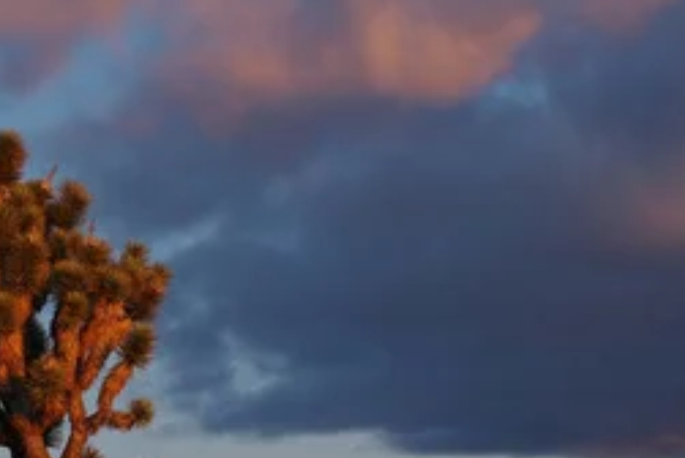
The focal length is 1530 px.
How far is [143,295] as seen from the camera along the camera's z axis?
16259mm

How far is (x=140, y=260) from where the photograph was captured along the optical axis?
53.3 feet

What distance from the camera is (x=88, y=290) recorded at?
50.4ft

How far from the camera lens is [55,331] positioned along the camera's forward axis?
1571cm
